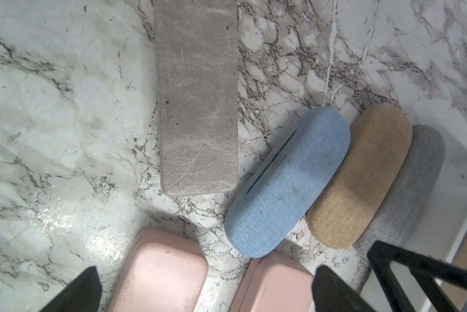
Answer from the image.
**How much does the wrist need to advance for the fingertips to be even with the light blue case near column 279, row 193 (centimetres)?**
10.5 cm

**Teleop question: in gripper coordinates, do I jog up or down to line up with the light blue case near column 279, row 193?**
down

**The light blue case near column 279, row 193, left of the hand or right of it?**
right

